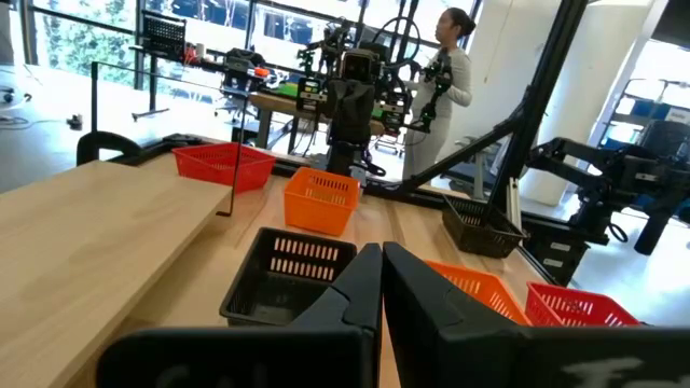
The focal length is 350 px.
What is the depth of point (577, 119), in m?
3.22
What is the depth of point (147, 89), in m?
3.98
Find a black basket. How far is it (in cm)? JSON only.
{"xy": [490, 240], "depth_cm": 60.2}
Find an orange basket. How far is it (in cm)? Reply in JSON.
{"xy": [307, 209], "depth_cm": 53.1}
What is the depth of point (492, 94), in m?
3.55
